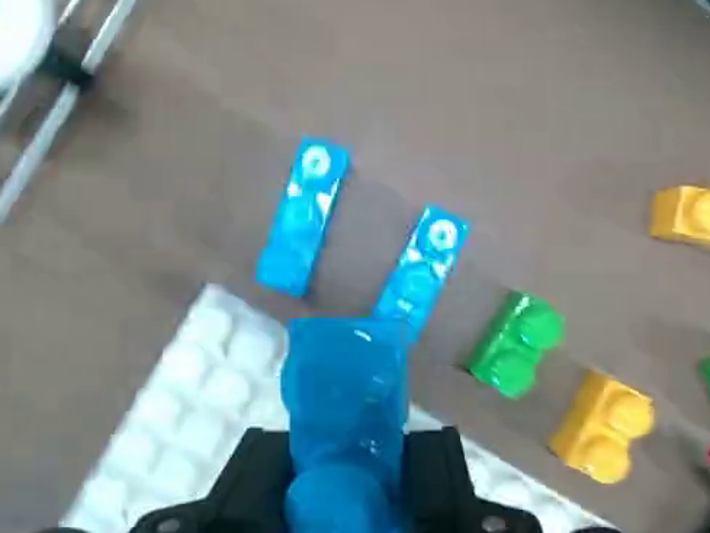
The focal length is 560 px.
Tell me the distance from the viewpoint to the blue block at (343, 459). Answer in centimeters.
12.0
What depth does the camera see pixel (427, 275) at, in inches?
13.1
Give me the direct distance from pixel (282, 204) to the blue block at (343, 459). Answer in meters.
0.236
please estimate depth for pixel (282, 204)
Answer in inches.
13.3
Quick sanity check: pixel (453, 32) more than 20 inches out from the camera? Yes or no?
No.
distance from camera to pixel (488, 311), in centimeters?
38.6
